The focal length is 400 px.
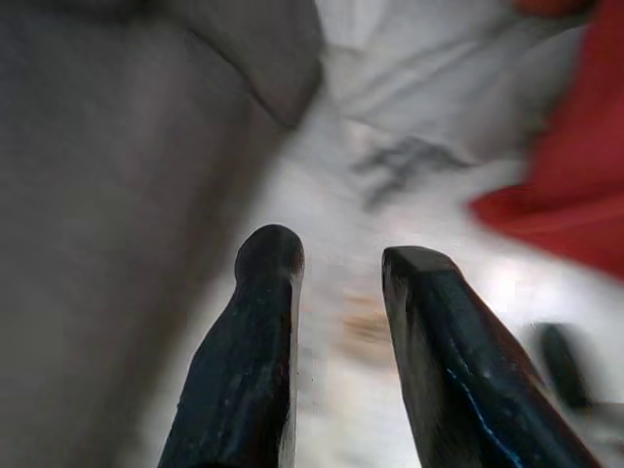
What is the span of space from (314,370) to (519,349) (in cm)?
67.3

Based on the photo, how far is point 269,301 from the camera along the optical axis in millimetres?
67

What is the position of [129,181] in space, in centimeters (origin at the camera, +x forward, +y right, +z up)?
(45.0, -21.1, 5.9)

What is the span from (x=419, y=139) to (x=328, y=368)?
0.43 meters

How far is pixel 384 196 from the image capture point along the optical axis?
2.271ft

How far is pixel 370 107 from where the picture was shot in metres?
0.74

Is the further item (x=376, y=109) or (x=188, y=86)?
(x=376, y=109)

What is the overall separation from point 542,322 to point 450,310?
2.009ft

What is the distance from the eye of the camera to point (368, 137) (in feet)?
2.39

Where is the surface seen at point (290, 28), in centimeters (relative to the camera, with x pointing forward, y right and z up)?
(58.6, -3.6, 30.5)

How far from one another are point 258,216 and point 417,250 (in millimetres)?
726

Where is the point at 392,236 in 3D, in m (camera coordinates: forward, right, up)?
(0.674, 0.133, -0.005)

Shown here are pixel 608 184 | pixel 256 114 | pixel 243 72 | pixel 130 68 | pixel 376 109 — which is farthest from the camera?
pixel 376 109

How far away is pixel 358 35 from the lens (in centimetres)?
77.5

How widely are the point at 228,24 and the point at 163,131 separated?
16.4cm

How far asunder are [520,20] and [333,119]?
1.301 ft

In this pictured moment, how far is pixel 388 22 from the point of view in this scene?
0.76 meters

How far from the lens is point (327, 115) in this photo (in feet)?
2.54

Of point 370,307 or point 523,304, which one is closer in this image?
point 523,304

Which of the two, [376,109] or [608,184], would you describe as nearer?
[608,184]

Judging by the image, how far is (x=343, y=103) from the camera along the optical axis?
2.503 feet

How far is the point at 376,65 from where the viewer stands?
2.468 feet

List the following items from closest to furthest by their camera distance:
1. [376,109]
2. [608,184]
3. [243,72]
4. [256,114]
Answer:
[608,184] → [243,72] → [256,114] → [376,109]
